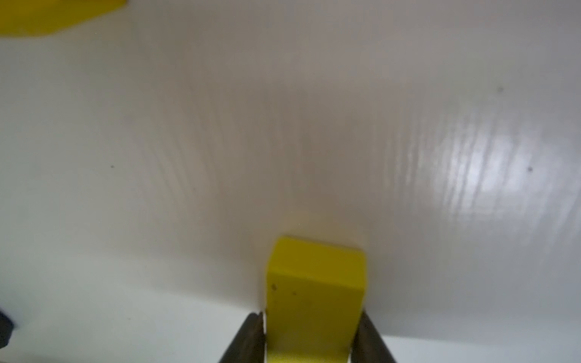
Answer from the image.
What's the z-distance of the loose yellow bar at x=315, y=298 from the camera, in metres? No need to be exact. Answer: approx. 0.07 m
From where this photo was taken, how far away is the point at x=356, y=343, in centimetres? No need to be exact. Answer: approx. 8 cm
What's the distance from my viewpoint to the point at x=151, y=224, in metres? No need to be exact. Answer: approx. 0.10 m
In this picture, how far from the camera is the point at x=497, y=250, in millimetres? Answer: approx. 67 mm
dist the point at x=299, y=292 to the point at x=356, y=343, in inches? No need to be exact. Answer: approx. 1 in
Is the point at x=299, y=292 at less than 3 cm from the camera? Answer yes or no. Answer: no
